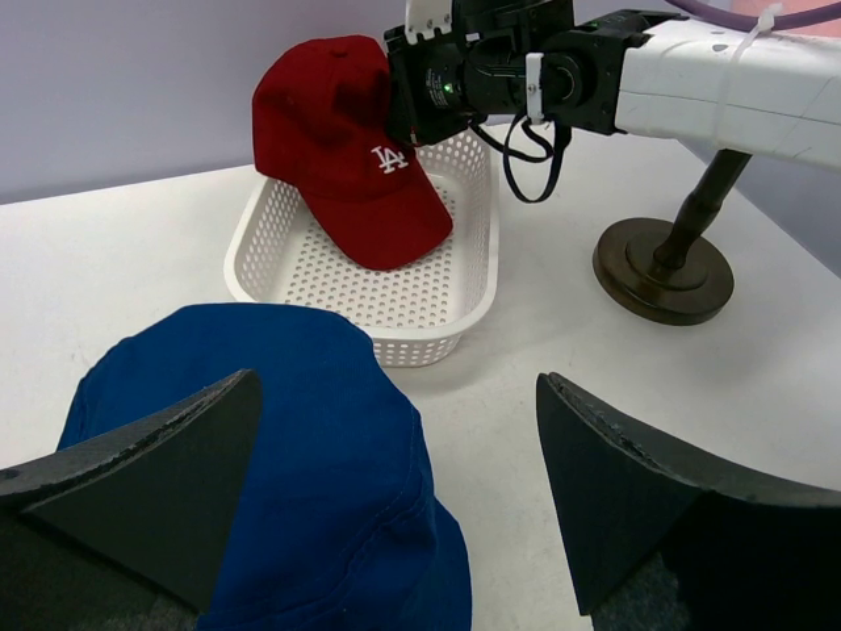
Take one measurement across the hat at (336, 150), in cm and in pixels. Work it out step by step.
Real size ≈ 23.5 cm
Edge pixels: (295, 48), (384, 268)
Size in the image = √((384 − 295)² + (268 − 48)²) = 237 px
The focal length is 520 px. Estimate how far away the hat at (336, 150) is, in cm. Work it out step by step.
Distance = focal length × real size / size in the image = 520 × 23.5 / 237 = 51.6 cm
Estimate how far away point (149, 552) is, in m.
0.088
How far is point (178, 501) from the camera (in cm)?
9.8
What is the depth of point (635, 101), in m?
0.304
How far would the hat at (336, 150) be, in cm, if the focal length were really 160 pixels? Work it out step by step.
Distance = focal length × real size / size in the image = 160 × 23.5 / 237 = 15.9 cm
